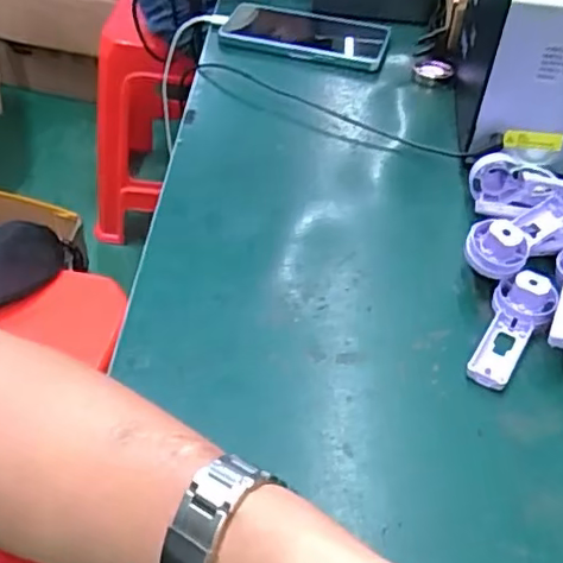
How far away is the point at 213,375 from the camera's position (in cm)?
41.7

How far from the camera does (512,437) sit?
0.40m

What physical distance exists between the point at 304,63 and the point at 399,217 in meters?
0.23

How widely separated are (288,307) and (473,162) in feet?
0.74

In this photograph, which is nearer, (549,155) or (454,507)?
(454,507)

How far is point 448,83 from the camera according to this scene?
0.70 meters

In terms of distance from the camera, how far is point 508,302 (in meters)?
0.46

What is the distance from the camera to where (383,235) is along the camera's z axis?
52.7 centimetres

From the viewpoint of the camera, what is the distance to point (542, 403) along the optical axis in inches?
16.48

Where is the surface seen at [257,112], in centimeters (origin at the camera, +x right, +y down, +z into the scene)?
(-2.2, -15.3, 63.1)

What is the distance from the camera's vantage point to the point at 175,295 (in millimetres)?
464

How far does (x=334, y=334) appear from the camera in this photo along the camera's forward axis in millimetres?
446

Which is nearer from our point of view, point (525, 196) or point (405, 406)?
point (405, 406)

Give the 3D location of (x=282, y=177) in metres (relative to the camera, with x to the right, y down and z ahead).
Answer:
(0.001, -0.085, 0.572)

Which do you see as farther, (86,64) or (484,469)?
(86,64)

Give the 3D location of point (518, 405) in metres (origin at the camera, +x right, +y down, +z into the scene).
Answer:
(0.142, 0.075, 0.415)

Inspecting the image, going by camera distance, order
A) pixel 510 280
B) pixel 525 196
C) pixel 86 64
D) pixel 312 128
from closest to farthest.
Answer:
pixel 510 280, pixel 525 196, pixel 312 128, pixel 86 64

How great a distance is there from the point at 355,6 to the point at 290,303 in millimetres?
459

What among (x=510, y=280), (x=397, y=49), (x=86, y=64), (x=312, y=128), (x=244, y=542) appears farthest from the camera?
(x=86, y=64)

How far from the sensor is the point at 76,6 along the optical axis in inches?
63.86

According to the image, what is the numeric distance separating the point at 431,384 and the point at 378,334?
0.05 meters

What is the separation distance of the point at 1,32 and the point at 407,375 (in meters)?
1.68

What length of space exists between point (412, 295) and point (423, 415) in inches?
3.99
